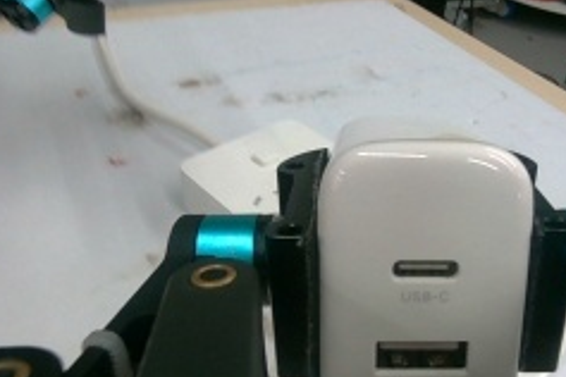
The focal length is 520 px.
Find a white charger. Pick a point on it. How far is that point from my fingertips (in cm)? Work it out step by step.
Where the fingertips would meet: pixel (400, 261), depth ~ 11.2 cm
White charger: pixel (426, 201), depth ~ 8.0 cm
Forward = object depth - fingertip depth = 8.0 - 11.2 = -3.2 cm
Right of the fingertips ~ 0.1 cm
Down from the fingertips ~ -1.2 cm
Straight-line distance = sqrt(forward**2 + right**2 + down**2) = sqrt((-3.2)**2 + 0.1**2 + (-1.2)**2) = 3.4 cm
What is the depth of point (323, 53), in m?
0.492
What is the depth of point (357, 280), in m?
0.084
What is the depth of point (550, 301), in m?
0.088
